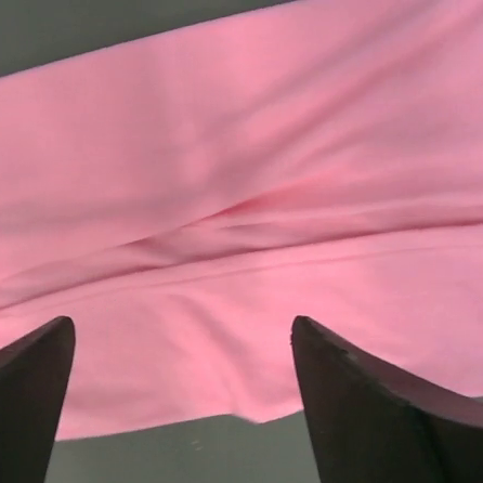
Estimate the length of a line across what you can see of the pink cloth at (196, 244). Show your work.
Real size: about 22.0 cm
Edge pixels: (177, 30), (211, 414)
Apparent size = sqrt((211 - 177)^2 + (414 - 30)^2) = 386 px
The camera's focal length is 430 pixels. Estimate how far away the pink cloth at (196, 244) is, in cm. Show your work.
Depth = focal length * real size / apparent size = 430 * 22.0 / 386 = 24.5 cm
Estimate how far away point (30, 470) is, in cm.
10.4
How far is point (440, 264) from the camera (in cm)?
22.8
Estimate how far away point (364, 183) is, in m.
0.223
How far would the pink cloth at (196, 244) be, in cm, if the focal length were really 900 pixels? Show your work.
Depth = focal length * real size / apparent size = 900 * 22.0 / 386 = 51.3 cm
